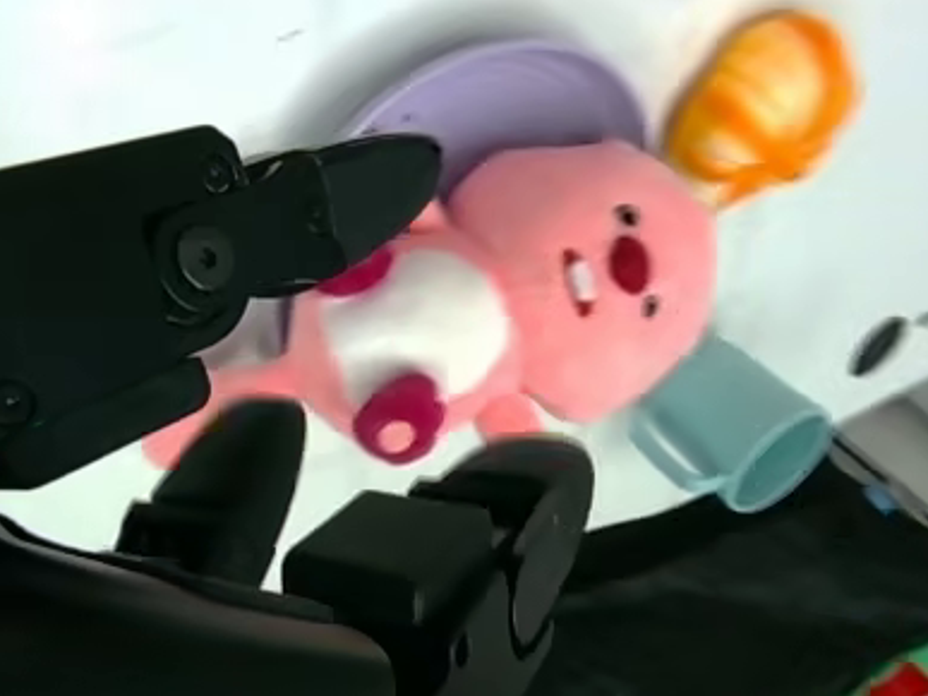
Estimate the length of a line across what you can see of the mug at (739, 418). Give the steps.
True span ≈ 8.5 cm
Edges: (682, 487), (776, 374)
Span in pixels = sqrt((776 - 682)^2 + (487 - 374)^2) = 147 px
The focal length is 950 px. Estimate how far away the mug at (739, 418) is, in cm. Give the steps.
Distance from the camera = focal length * true span / span in pixels = 950 * 8.5 / 147 = 54.9 cm
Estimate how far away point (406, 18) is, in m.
0.349
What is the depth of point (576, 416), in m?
0.405
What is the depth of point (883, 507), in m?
1.055
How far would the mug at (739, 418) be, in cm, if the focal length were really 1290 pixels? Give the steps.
Distance from the camera = focal length * true span / span in pixels = 1290 * 8.5 / 147 = 74.6 cm
